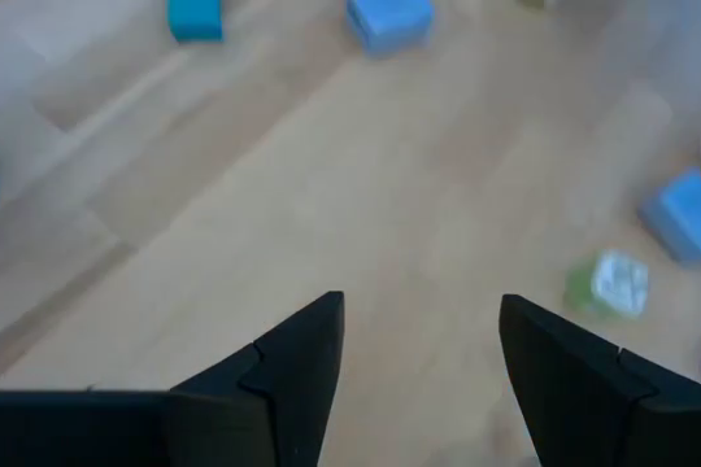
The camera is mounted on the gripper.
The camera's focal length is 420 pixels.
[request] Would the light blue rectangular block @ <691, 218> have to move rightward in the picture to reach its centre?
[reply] no
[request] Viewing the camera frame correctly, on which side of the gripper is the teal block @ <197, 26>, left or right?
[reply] left
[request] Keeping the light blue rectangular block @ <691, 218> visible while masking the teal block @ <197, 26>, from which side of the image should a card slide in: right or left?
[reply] left
